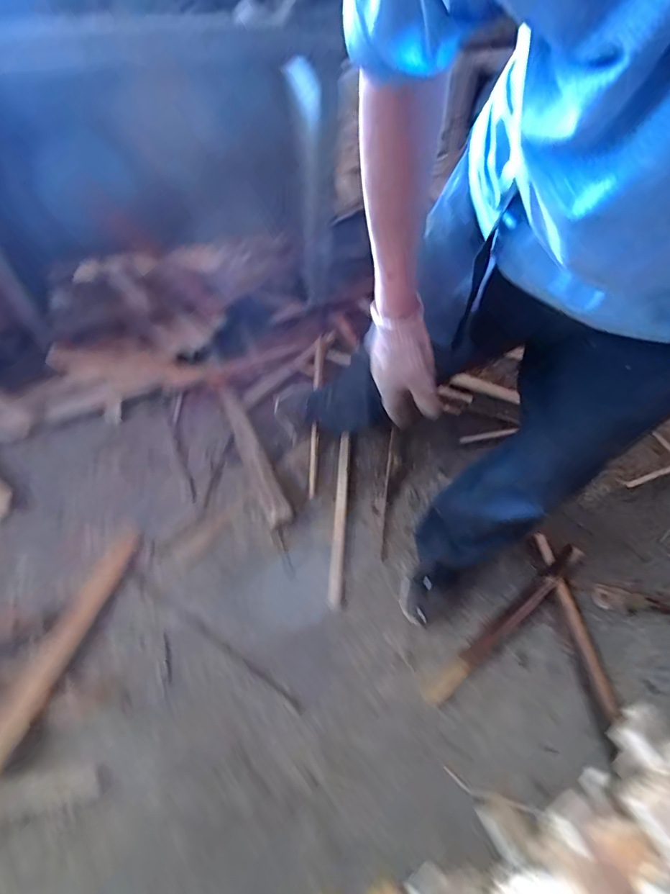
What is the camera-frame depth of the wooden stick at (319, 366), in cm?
138.5
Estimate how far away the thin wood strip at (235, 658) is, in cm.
91.3
